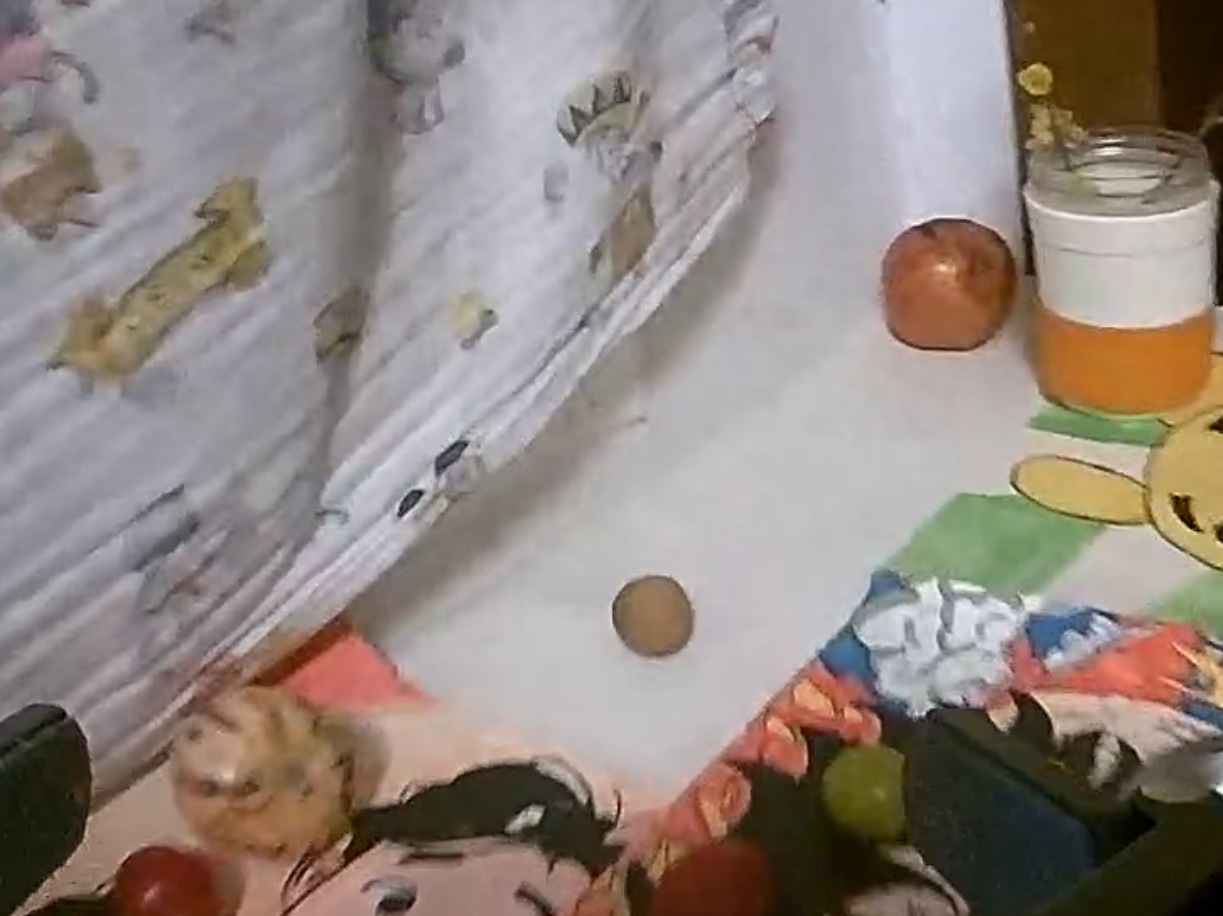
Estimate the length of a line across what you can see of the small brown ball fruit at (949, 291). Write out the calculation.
True size ≈ 6.2 cm
Endpoints: (949, 218), (949, 350)
Apparent size = 350 - 218 = 132 px
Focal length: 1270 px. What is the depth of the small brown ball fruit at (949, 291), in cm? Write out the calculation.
Depth = focal length * true size / apparent size = 1270 * 6.2 / 132 = 59.7 cm
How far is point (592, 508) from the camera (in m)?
0.49
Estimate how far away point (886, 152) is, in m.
0.61
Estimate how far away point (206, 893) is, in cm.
31.8
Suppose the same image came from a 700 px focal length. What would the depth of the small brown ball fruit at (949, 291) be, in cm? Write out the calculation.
Depth = focal length * true size / apparent size = 700 * 6.2 / 132 = 32.9 cm
